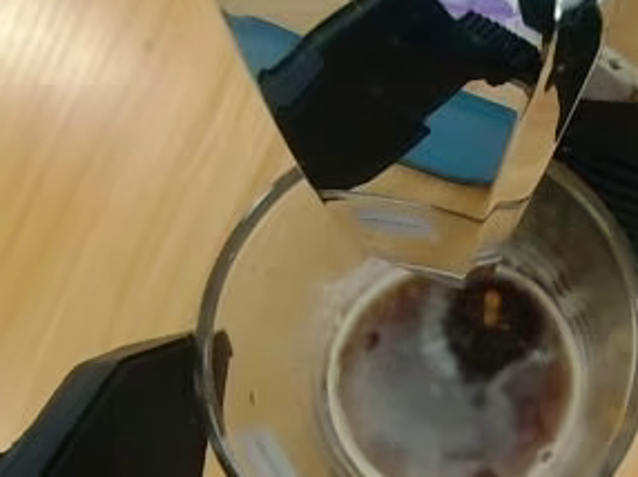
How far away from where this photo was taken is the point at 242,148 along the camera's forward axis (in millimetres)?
249

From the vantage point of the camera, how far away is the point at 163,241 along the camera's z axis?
9.68 inches

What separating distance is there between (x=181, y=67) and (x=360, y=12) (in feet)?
0.725

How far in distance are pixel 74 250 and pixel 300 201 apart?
0.523 feet

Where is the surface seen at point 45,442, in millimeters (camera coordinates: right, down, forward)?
(-32, 25, 85)

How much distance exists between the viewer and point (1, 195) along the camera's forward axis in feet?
0.879

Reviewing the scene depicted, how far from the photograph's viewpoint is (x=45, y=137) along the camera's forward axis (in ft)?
0.887

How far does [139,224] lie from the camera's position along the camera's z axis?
9.86 inches

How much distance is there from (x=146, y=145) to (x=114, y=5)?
55 millimetres

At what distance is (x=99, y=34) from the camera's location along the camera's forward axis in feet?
0.910

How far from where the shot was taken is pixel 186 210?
247mm

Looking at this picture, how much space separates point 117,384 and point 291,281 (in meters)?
0.032

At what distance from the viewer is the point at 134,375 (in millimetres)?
98

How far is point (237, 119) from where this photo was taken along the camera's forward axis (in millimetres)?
253

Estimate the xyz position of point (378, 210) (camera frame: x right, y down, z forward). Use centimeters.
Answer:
(0.6, -0.3, 7.1)

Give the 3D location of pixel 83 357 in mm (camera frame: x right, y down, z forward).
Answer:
(-77, 41, 241)
